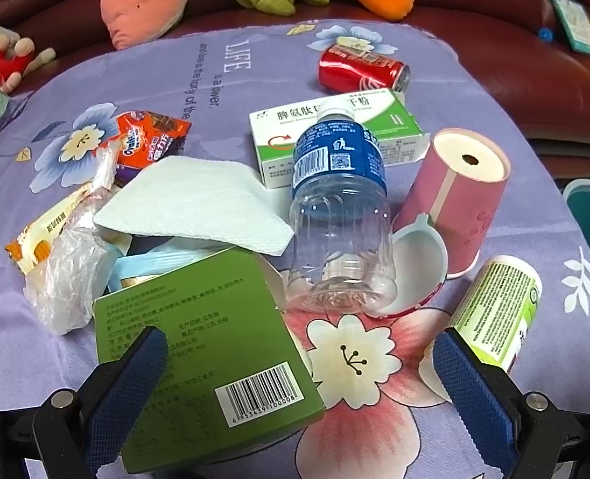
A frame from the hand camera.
- Between pixel (119, 377) and pixel (174, 51), how far is it?
Options: 52.7 centimeters | 169.1 centimeters | 94.4 centimeters
- 52.7 centimeters
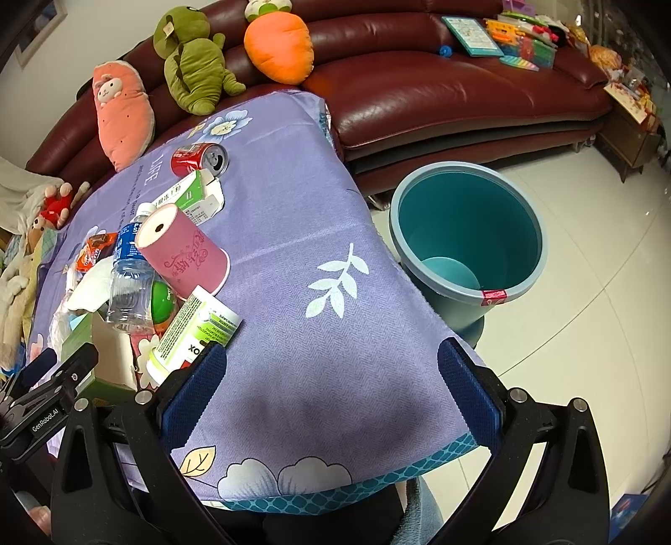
- Between pixel (433, 371) and pixel (190, 417), how far is it?
Options: 10.7 centimeters | 6.9 centimeters | 16.7 centimeters
- 16.7 centimeters
